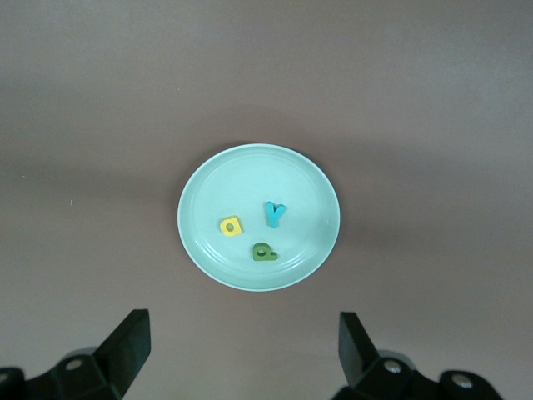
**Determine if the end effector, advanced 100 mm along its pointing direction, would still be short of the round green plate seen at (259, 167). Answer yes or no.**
yes

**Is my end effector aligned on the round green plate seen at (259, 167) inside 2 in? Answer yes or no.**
no

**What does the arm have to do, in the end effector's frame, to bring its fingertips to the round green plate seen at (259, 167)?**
2 mm right, 74 mm up, 232 mm forward

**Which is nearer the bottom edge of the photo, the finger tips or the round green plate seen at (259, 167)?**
the finger tips

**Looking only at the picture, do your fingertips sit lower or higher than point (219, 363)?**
higher

